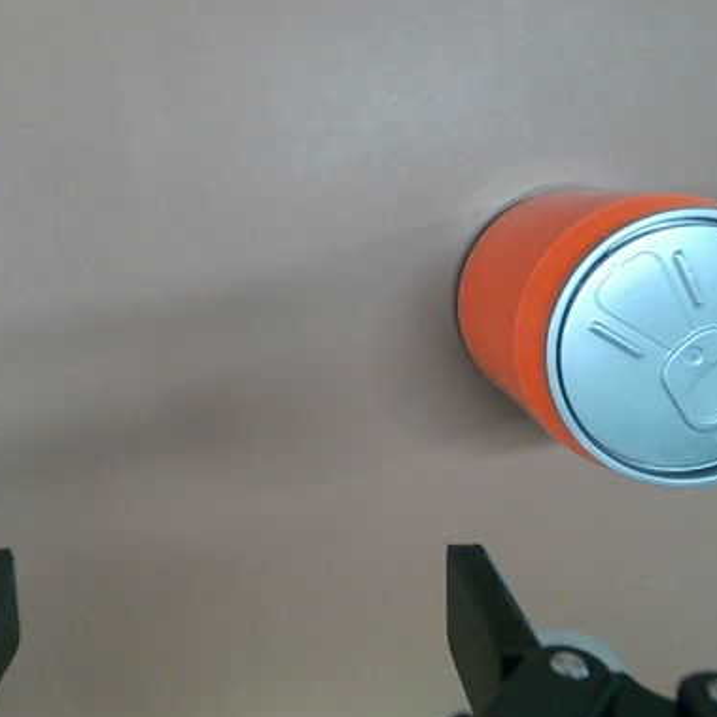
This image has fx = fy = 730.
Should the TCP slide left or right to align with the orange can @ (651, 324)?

right

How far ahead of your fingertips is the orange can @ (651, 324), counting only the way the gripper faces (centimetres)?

25.9

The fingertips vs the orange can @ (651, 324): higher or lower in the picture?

lower

